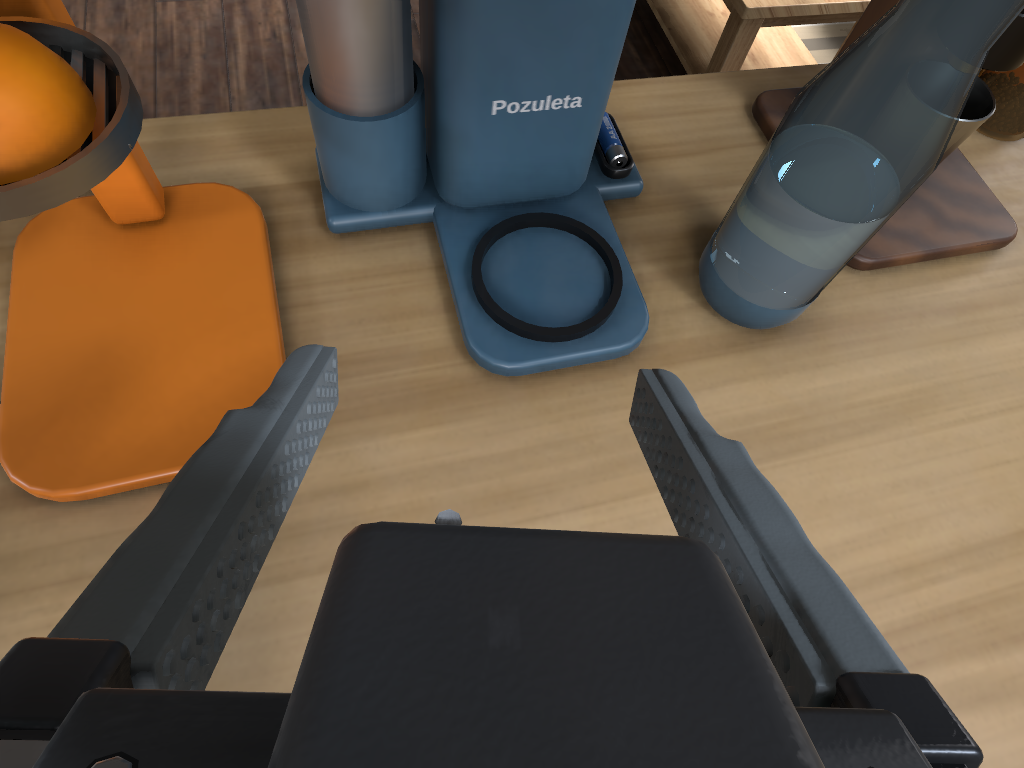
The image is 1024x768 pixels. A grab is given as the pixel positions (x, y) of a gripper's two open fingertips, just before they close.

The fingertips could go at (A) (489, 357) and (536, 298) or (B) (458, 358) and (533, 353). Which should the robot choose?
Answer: A

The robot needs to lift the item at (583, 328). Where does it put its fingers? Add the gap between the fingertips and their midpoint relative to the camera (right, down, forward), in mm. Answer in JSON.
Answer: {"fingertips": [[591, 287], [634, 298]], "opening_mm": 29, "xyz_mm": [67, -60, 407]}

